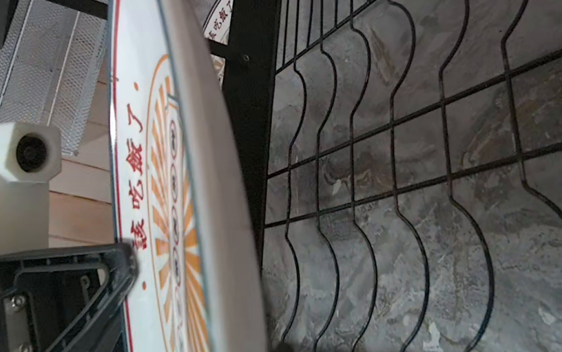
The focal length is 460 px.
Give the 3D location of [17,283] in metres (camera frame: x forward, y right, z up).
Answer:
(0.225, -0.129, -0.048)

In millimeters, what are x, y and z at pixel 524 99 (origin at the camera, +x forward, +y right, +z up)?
(228, 116, 36)

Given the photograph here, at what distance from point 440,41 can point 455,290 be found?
132 mm

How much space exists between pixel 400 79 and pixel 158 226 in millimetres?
190

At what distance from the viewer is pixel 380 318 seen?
11.21 inches

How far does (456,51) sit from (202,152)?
23.5cm

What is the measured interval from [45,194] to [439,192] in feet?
0.74

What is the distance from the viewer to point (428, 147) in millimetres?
274

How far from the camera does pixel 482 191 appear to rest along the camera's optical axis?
24.0cm

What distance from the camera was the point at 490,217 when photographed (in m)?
0.23

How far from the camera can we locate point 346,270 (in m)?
0.32

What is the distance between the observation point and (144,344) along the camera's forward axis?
191 millimetres

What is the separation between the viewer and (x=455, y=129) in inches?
10.22

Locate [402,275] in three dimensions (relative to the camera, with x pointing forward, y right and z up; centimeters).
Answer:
(27.6, 6.7, -5.0)

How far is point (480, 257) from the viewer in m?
0.24

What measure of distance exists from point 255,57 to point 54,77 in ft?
1.36

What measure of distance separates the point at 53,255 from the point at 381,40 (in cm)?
24.1

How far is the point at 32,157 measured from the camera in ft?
0.87
